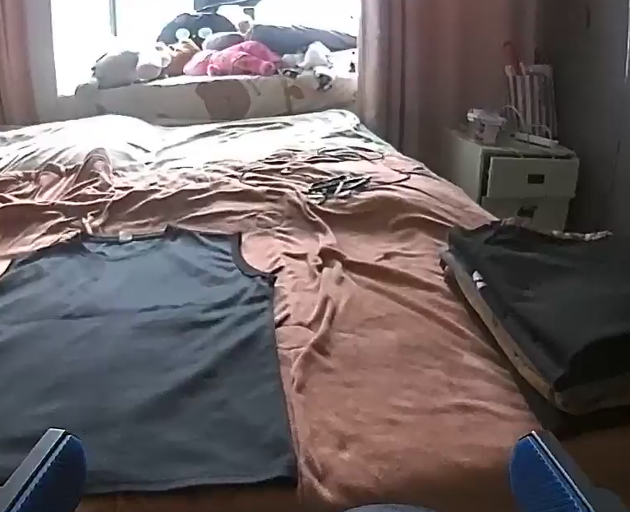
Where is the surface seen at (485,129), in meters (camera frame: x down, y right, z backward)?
(-0.424, 0.568, -1.626)

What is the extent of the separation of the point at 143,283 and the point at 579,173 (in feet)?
5.655

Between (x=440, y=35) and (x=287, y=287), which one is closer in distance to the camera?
(x=287, y=287)

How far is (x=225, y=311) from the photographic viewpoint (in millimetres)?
553

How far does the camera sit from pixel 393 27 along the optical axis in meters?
1.703

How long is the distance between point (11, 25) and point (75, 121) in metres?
0.441

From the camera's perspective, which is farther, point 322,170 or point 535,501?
point 322,170

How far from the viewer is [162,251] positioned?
0.697 meters

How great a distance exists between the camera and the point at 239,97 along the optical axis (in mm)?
1743

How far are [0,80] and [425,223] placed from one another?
1504 millimetres

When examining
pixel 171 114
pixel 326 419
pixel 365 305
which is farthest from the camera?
pixel 171 114

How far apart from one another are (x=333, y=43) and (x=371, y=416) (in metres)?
1.932

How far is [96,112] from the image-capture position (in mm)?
1618

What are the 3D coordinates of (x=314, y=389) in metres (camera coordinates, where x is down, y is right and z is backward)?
(0.116, 0.000, -0.443)

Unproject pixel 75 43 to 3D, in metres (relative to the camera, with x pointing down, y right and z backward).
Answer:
(-0.812, -0.892, -1.688)

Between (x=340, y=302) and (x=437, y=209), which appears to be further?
(x=437, y=209)

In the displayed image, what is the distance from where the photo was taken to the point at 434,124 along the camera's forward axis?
1.868 m

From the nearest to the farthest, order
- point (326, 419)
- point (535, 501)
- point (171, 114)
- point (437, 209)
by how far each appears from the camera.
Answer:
point (535, 501) → point (326, 419) → point (437, 209) → point (171, 114)

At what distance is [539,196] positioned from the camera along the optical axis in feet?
5.596

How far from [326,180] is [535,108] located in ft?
4.016

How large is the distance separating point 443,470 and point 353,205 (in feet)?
1.729

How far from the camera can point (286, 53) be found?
1939mm

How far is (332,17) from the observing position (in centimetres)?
219.3
